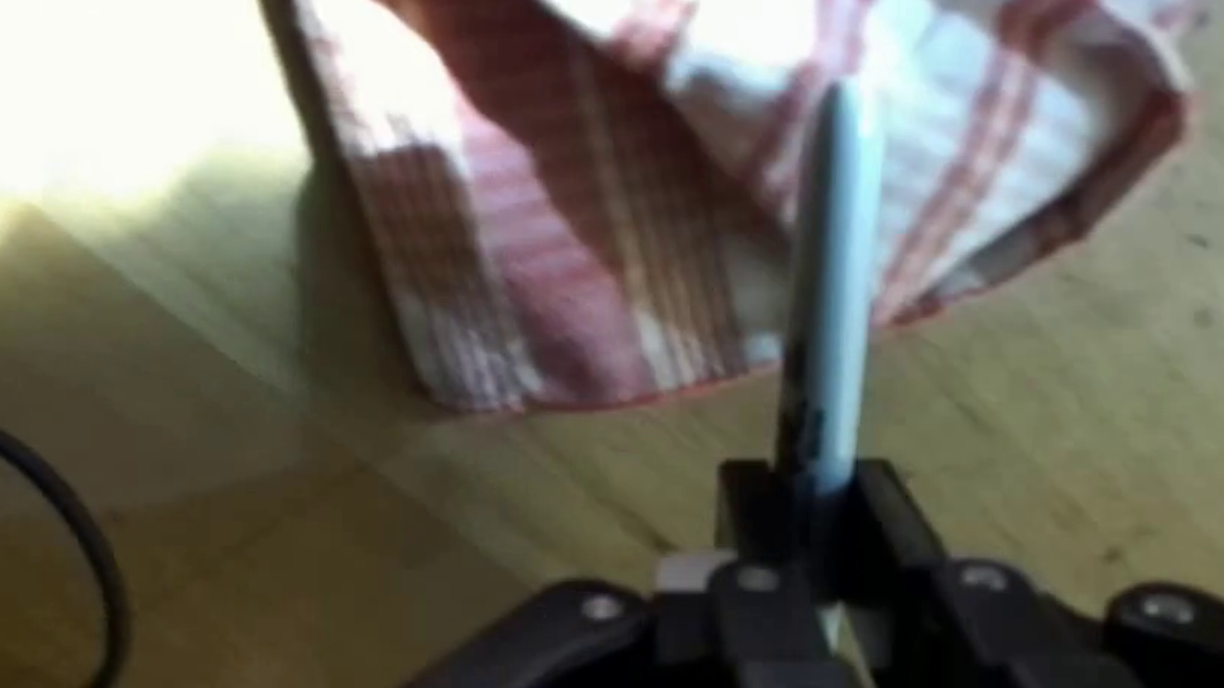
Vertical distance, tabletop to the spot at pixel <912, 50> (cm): 2.5
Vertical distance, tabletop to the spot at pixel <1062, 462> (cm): 0.0
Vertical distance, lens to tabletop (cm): 19.6
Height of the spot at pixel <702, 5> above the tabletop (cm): 2.2
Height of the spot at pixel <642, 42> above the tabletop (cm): 2.2
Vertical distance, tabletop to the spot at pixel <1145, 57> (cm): 2.9
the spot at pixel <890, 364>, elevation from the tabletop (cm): 0.0
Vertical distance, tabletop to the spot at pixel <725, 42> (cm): 2.5
